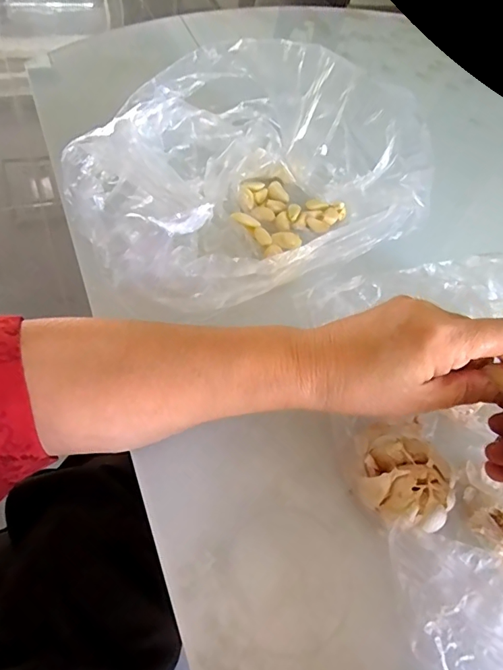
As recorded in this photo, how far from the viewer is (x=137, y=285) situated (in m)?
0.303

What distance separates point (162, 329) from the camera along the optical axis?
26.2cm

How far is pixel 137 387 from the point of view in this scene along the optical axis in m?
0.244

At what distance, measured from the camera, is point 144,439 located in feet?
0.848

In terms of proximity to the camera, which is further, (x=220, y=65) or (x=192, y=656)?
(x=220, y=65)

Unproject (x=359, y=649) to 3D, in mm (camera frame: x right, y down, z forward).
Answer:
(55, 160, 228)

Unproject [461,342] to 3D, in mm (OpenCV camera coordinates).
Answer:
(102, 3, 218)

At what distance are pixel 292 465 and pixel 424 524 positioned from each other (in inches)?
3.20

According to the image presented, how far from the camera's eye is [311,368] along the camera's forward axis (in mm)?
238

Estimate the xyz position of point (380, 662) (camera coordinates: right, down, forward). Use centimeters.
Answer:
(6.5, 16.4, 22.5)

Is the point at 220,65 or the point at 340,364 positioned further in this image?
the point at 220,65

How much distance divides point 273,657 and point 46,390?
0.589ft

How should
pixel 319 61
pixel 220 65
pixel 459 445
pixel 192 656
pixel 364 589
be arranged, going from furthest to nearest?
pixel 220 65, pixel 319 61, pixel 459 445, pixel 364 589, pixel 192 656

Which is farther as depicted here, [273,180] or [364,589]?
[273,180]

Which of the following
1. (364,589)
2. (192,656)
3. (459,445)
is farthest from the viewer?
(459,445)

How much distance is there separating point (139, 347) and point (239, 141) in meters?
0.250

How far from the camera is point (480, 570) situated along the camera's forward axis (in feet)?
0.809

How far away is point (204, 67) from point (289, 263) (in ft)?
0.698

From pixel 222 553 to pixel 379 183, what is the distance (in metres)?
0.255

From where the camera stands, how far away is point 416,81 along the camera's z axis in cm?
61.8

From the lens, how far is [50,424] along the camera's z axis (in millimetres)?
243

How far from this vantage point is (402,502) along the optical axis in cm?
24.5

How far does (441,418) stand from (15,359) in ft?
0.856
